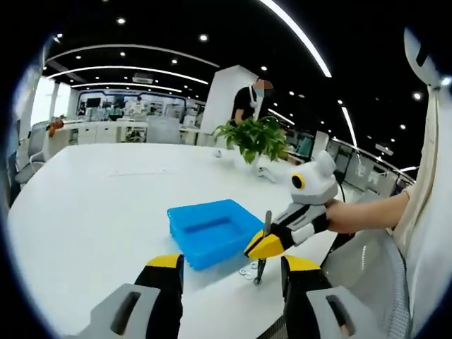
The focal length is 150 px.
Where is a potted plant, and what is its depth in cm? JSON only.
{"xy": [254, 138], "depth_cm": 67.5}
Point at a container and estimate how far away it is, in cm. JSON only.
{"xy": [212, 229], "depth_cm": 31.6}
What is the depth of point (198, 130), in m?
2.928
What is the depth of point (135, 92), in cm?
348.9
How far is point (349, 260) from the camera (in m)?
0.220
